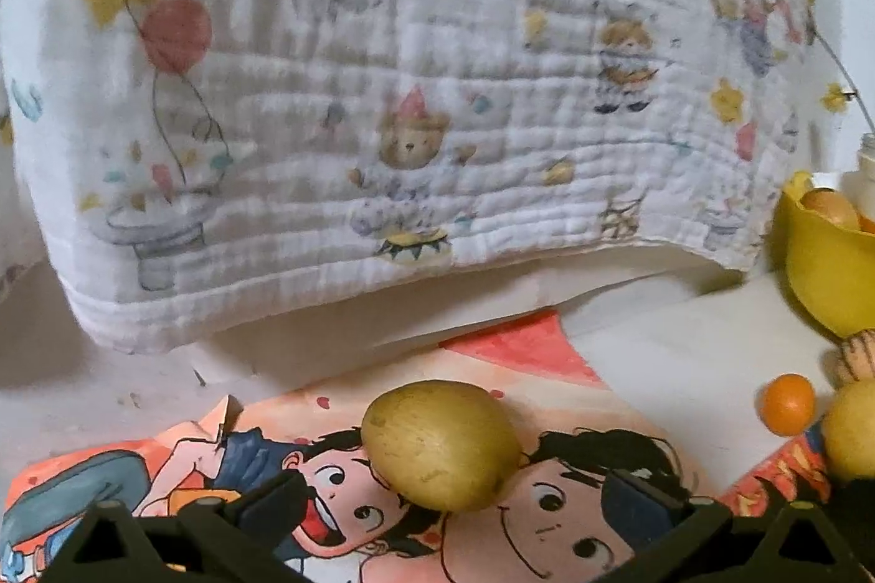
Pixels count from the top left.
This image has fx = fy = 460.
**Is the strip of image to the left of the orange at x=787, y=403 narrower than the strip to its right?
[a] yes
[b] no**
b

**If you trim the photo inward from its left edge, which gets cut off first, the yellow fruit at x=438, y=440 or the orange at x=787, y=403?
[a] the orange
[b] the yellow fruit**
b

